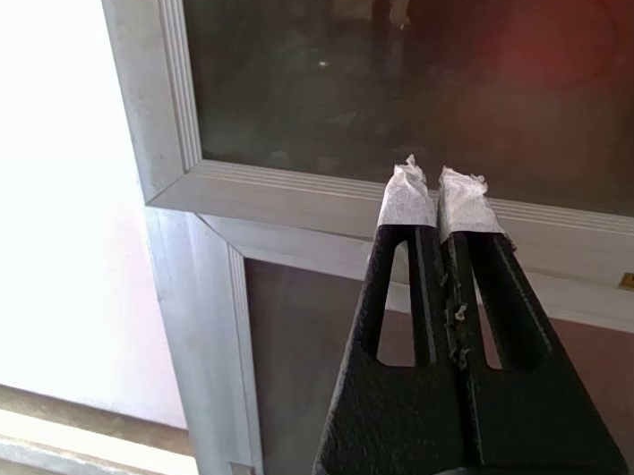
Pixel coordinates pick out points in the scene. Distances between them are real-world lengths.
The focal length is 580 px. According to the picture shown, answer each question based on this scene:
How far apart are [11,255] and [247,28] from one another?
2.175ft

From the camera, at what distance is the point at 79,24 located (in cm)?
55.3

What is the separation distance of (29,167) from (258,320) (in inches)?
16.92

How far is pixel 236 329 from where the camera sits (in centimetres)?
42.2

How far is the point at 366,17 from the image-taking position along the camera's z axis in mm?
262

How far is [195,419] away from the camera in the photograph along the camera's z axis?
1.747ft

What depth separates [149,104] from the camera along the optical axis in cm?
31.3

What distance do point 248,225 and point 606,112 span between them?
206 mm

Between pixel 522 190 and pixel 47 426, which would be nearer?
pixel 522 190

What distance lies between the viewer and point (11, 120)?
659 millimetres

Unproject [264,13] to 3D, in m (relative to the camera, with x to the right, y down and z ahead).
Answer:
(-0.025, -0.109, 0.281)

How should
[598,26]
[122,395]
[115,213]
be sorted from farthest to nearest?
[122,395]
[115,213]
[598,26]

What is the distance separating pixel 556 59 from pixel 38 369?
100.9cm

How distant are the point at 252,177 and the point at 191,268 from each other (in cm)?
8.8

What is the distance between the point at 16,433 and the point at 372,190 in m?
1.073

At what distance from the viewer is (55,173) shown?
695 millimetres

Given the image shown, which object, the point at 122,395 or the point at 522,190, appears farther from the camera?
the point at 122,395

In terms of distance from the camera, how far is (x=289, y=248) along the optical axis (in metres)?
0.350

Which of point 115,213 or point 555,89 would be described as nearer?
point 555,89

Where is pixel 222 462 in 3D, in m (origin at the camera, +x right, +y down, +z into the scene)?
(-0.089, 0.217, 0.576)

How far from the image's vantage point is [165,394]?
0.977 m

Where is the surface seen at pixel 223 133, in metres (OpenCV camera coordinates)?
(-0.053, -0.059, 0.334)

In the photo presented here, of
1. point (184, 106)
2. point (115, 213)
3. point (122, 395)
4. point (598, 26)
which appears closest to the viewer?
point (598, 26)
